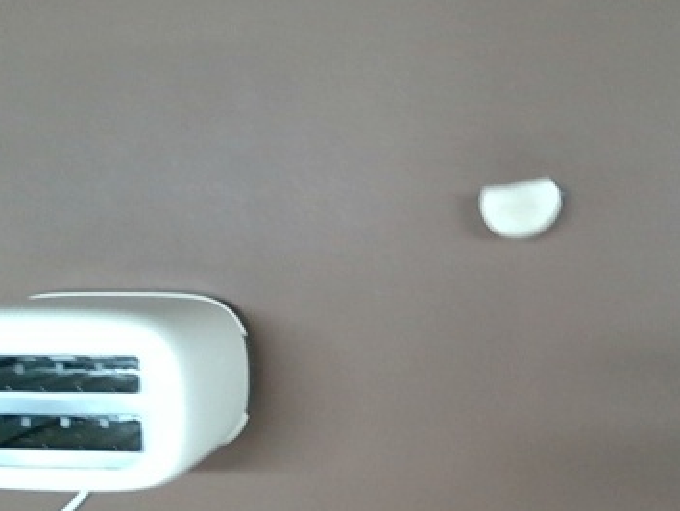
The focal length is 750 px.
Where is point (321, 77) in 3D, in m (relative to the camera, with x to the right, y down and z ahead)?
(-0.014, -0.150, 0.659)

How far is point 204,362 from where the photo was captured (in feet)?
1.838

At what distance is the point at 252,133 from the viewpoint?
669mm

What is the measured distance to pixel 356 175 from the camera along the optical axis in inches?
25.78

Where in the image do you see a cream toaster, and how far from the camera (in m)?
(70, 394), 0.557 m

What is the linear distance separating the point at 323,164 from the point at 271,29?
0.399 feet

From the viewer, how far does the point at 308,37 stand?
66.1 cm

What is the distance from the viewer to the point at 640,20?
0.615 metres

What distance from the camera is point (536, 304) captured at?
2.065ft

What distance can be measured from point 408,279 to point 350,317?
61 mm

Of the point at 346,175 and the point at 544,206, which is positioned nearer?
the point at 544,206

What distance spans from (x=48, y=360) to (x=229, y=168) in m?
0.220

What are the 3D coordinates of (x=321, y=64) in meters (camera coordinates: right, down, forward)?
(-0.014, -0.161, 0.659)

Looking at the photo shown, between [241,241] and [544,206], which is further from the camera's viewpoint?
[241,241]

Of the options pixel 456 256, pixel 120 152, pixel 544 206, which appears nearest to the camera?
pixel 544 206

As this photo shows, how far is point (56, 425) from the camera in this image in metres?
0.587

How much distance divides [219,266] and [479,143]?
250 millimetres

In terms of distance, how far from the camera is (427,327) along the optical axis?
64.5cm
